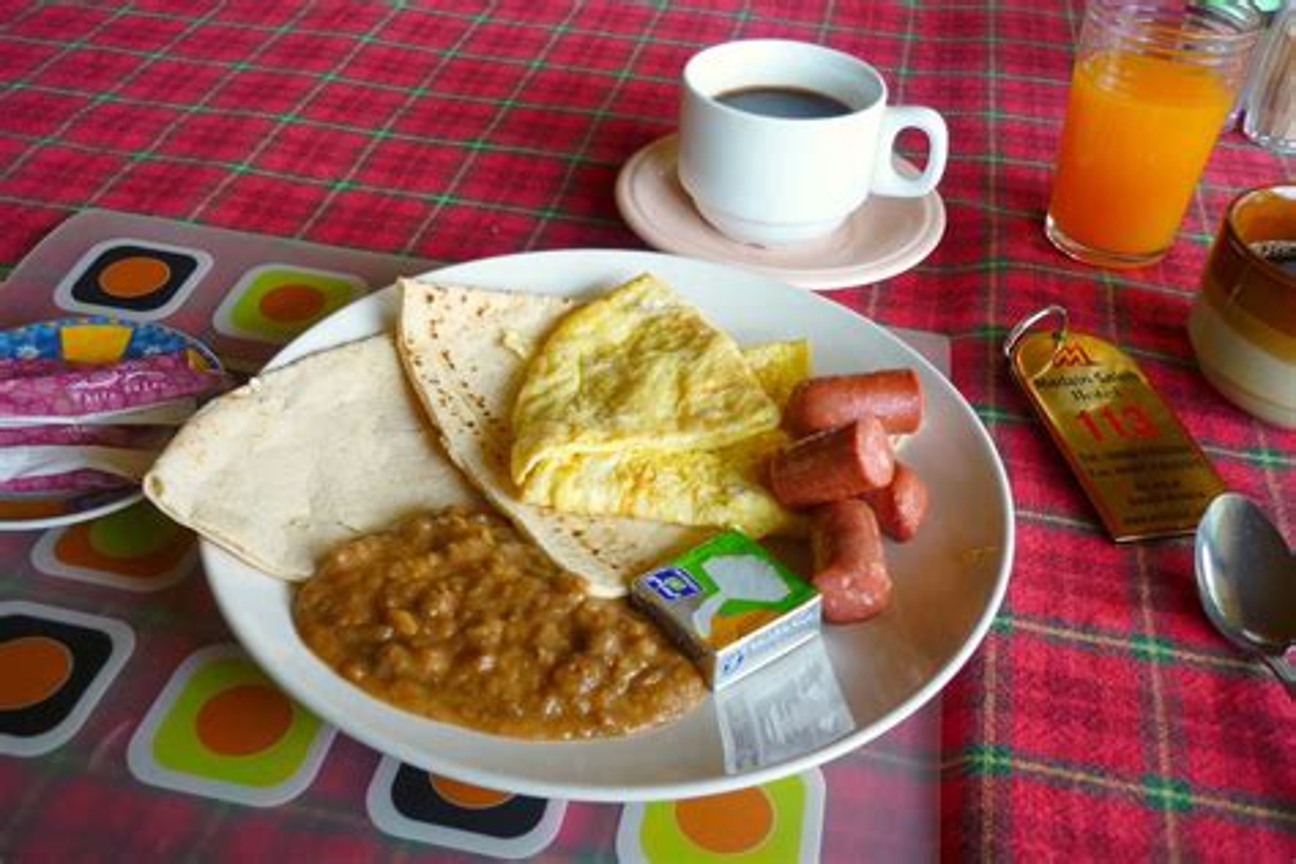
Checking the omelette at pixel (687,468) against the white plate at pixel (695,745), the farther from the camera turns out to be the omelette.
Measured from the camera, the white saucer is 690 millimeters away.
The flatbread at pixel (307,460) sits 572 millimeters from the camera.
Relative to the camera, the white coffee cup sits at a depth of 659 millimeters.
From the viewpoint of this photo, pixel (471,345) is 622 millimeters away.
